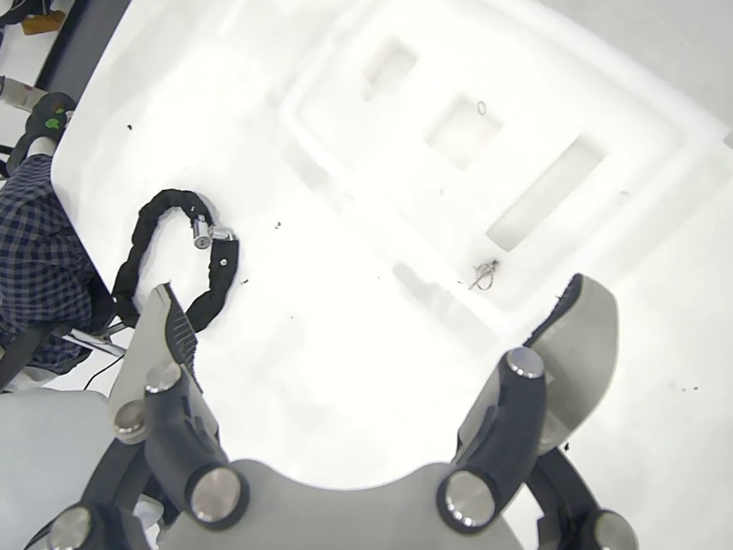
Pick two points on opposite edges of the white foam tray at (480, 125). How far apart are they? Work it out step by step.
True size: about 22.9 cm
Opposite edges: (404, 262), (569, 21)
Apparent size = sqrt((569 - 404)^2 + (262 - 21)^2) = 292 px
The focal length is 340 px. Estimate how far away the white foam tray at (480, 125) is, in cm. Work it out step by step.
Depth = focal length * true size / apparent size = 340 * 22.9 / 292 = 26.7 cm
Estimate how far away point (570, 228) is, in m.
0.24
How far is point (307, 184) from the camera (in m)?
0.37
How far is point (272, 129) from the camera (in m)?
0.38
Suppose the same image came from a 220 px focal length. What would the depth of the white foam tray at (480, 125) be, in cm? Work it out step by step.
Depth = focal length * true size / apparent size = 220 * 22.9 / 292 = 17.3 cm
